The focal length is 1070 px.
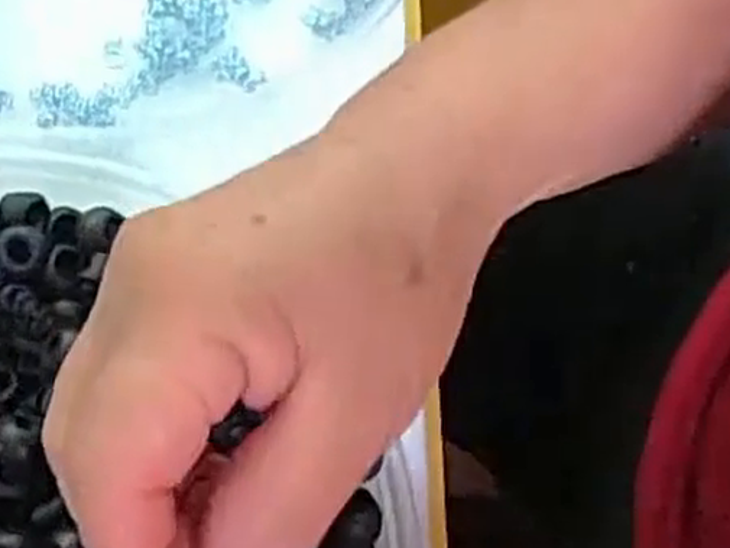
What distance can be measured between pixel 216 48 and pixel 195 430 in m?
0.215

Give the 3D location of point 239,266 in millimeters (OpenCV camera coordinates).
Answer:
(-23, -1, 196)

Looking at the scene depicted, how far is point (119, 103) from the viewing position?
368 millimetres

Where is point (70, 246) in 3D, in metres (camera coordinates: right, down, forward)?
(-0.087, -0.008, 0.307)

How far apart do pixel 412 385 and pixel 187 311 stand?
0.052 m

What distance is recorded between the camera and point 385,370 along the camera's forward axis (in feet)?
0.714

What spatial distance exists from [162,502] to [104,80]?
8.40 inches

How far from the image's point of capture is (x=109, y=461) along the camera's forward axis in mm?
194

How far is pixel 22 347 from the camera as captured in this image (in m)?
0.297

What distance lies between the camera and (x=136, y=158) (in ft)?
1.185

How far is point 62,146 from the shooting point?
14.07 inches

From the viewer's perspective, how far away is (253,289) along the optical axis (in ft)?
0.643

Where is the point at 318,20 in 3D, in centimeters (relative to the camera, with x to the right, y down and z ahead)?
(-1.7, -9.3, 38.9)

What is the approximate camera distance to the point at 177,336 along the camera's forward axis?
193mm

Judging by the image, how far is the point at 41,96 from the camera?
1.192 ft
